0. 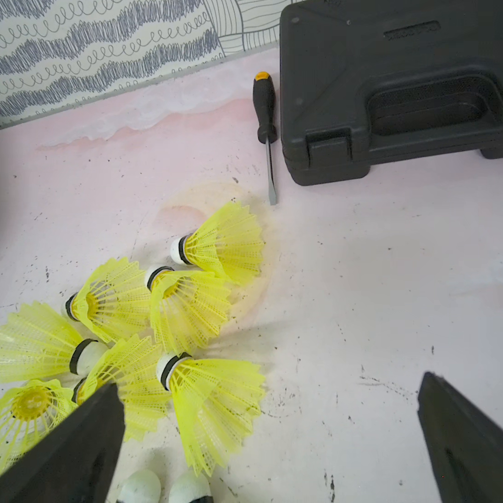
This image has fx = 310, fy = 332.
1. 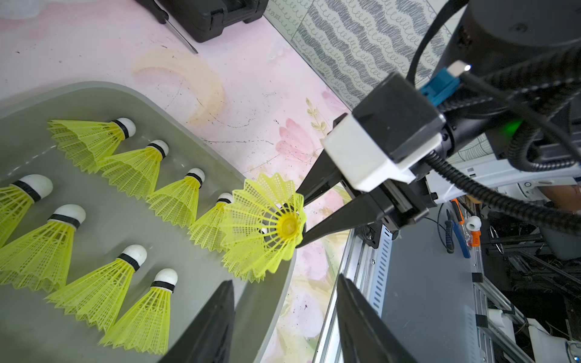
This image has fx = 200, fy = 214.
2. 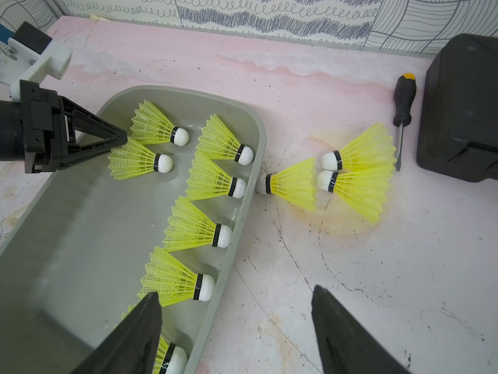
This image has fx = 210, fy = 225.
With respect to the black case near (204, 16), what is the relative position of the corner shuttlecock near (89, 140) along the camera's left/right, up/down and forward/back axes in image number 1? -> Left: 73 mm, down: 234 mm, back: 141 mm.
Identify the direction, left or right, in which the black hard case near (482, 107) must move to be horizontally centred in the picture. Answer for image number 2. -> Left.
